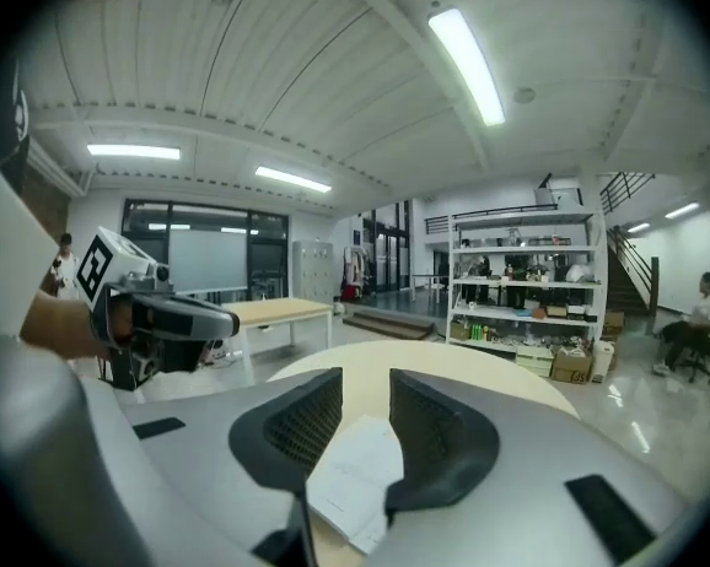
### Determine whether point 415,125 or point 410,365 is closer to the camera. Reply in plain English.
Point 410,365 is in front.

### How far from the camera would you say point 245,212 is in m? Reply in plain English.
The depth is 3.76 metres.

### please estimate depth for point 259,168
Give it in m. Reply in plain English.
I'd say 2.05 metres.

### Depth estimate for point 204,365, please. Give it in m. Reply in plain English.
Looks like 1.89 metres.

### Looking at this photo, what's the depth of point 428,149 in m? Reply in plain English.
Its depth is about 2.14 metres.

